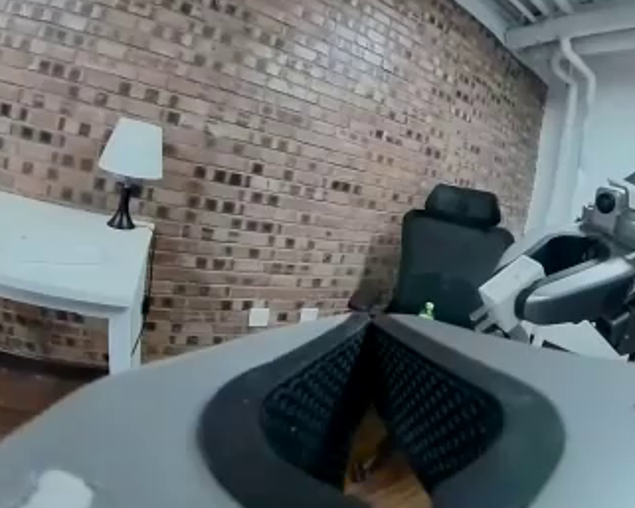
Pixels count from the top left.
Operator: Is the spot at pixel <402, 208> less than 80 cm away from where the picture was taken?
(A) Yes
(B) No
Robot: B
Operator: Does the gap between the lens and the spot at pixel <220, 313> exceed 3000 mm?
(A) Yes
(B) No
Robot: B
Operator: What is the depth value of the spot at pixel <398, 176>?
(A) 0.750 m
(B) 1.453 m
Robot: B
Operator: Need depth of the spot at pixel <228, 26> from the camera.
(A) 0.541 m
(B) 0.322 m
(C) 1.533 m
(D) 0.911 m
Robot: D
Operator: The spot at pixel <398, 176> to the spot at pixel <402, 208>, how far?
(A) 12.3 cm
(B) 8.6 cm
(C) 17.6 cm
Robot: C
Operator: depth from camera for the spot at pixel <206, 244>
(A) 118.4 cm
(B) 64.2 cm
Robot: A
